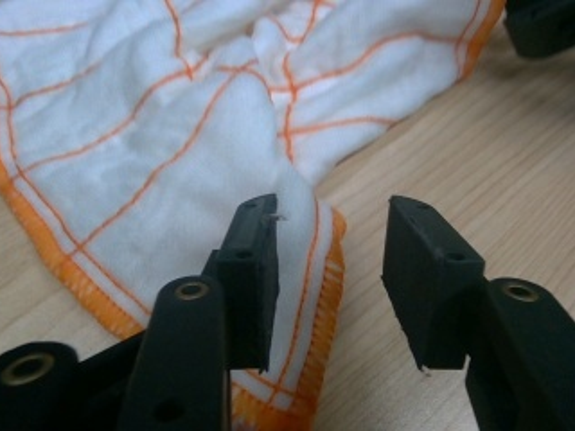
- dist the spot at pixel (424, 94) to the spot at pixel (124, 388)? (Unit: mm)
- 175 millimetres
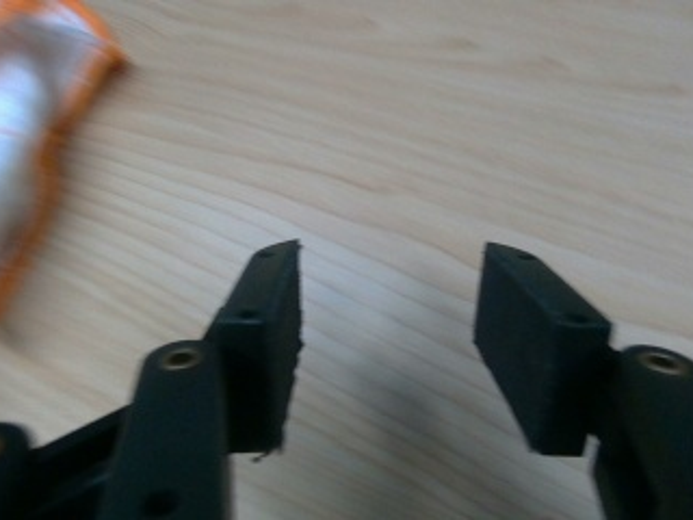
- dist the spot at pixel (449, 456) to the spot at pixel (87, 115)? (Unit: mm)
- 195 millimetres
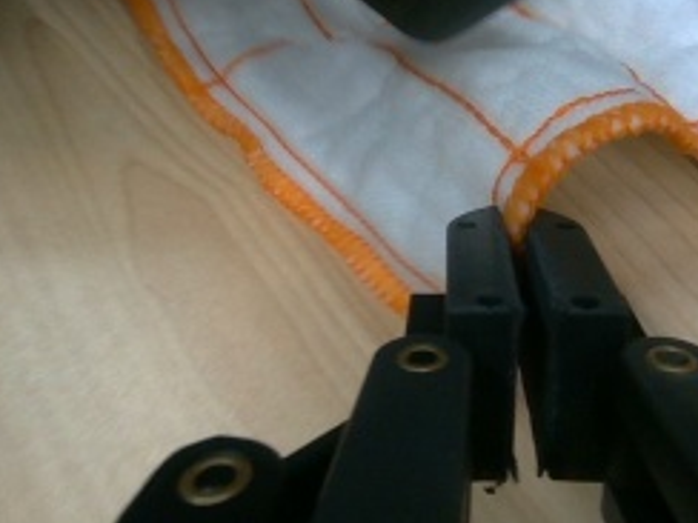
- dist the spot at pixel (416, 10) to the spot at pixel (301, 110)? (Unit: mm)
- 71 millimetres
